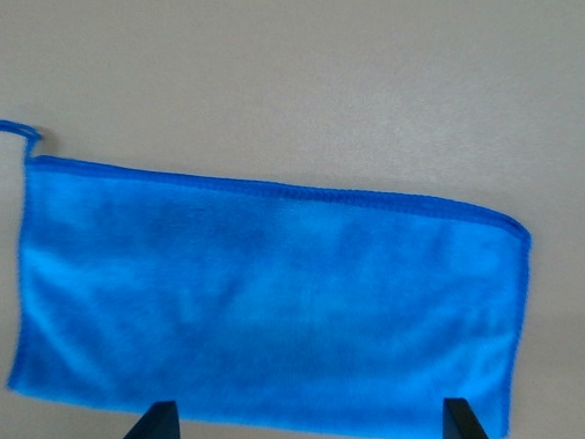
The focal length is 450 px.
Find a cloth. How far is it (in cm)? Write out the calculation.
Location: (262, 304)
Edges: (19, 258), (515, 345)
Apparent size = √((515 - 19)² + (345 - 258)²) = 504 px
True size ≈ 30.4 cm
Depth = focal length × true size / apparent size = 450 × 30.4 / 504 = 27.1 cm
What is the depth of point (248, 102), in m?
0.257
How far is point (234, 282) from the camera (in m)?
0.266
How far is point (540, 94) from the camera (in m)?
0.257
